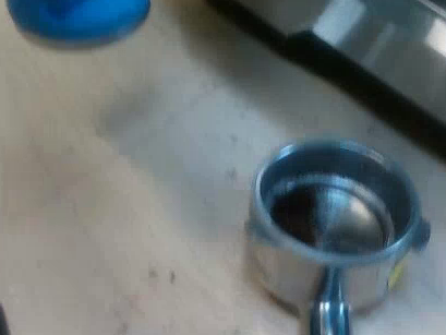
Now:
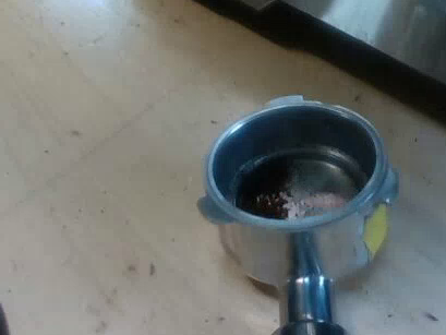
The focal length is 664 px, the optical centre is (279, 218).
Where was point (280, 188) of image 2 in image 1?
[308, 213]
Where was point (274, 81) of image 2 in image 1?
[292, 104]
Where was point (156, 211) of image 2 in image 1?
[177, 220]
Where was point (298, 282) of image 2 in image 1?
[321, 306]
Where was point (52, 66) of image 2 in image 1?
[77, 61]
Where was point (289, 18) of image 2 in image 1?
[312, 46]
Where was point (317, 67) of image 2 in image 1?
[333, 95]
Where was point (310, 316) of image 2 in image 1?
out of view
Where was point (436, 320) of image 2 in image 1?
out of view
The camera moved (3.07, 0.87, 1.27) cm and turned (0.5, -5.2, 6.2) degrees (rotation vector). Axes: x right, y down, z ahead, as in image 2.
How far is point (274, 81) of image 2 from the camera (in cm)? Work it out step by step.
Match in image 1: (292, 104)
Lens distortion: small
With the camera's turn undone = (292, 104) rotated by (-0.5, 5.2, -6.2) degrees = (340, 105)
Disparity in x = 340 - 274 = 66 px
Pixels from centre = 340 - 279 = 61 px
Depth = (focal length × move right - pixels from centre × move ahead) / disparity = (664 × 3.07 - 61 × 1.27) / 66 = (2038.48 - 77.47) / 66 = 1961.01 / 66 = 29.7 cm
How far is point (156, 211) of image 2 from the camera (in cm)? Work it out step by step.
Match in image 1: (177, 220)
Lens distortion: small
With the camera's turn undone = (177, 220) rotated by (-0.5, 5.2, -6.2) degrees = (239, 233)
Disparity in x = 239 - 156 = 83 px
Pixels from centre = 239 - 279 = -40 px
Depth = (focal length × move right - pixels from centre × move ahead) / disparity = (664 × 3.07 - (-40) × 1.27) / 83 = (2038.48 - (-50.8)) / 83 = 2089.28 / 83 = 25.2 cm
